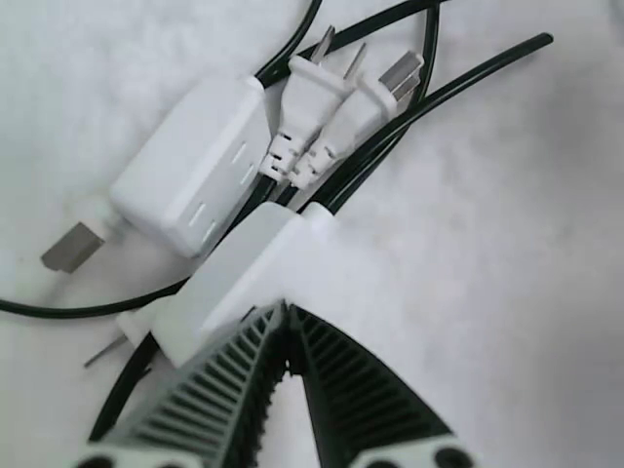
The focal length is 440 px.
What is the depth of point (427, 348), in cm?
13.3
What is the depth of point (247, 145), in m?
0.125
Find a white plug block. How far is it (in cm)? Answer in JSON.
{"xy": [180, 187], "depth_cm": 11.0}
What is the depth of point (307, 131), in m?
0.136
